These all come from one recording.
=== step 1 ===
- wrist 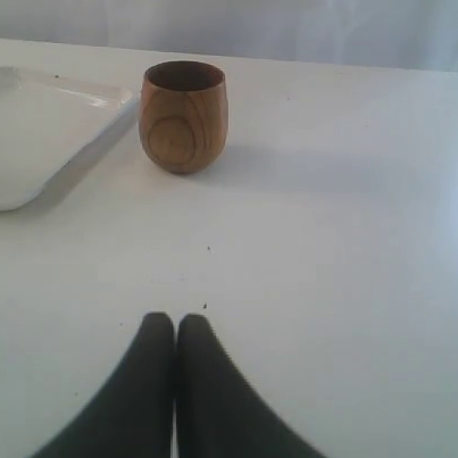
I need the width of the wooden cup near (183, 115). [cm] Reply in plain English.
In reality, the wooden cup near (183, 115) is 7.2 centimeters wide.
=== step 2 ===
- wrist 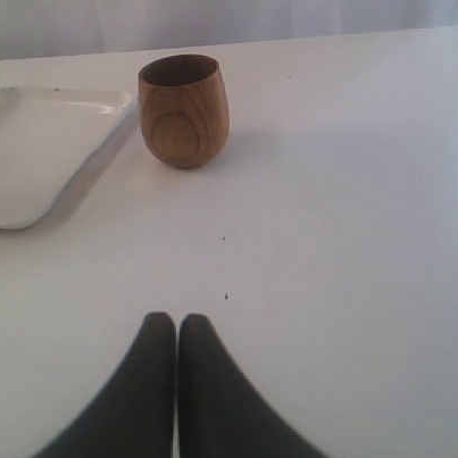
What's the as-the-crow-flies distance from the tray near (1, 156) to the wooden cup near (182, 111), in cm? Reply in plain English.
Taking depth into account, the tray near (1, 156) and the wooden cup near (182, 111) are 20.2 centimeters apart.
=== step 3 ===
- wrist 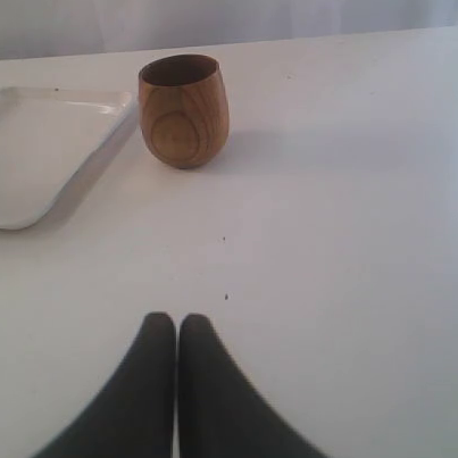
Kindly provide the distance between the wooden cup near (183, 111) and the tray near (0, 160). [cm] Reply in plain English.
The distance from the wooden cup near (183, 111) to the tray near (0, 160) is 20.0 centimeters.
